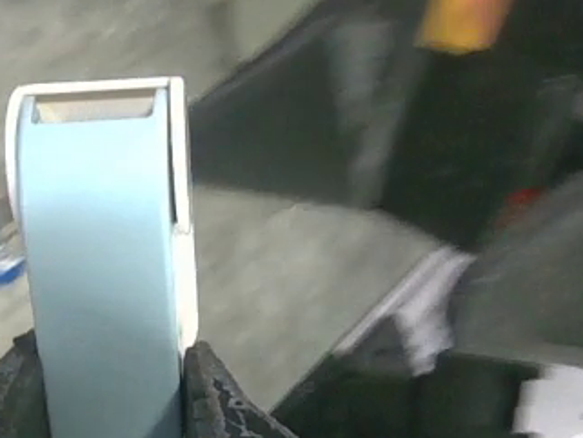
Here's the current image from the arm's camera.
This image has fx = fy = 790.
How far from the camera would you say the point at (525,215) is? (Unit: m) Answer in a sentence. The estimated depth of the point at (525,215) from the camera is 0.130 meters.
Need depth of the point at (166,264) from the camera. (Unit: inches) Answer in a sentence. The point at (166,264) appears at a camera distance of 4.5 inches.
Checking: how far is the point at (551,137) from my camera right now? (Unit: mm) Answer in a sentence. From the viewpoint of this photo, the point at (551,137) is 202 millimeters away.
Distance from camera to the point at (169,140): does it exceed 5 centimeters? yep
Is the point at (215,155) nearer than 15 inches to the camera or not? yep
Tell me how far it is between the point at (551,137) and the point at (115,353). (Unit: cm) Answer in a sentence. The actual distance between the point at (551,137) and the point at (115,353) is close to 12.8 centimeters.
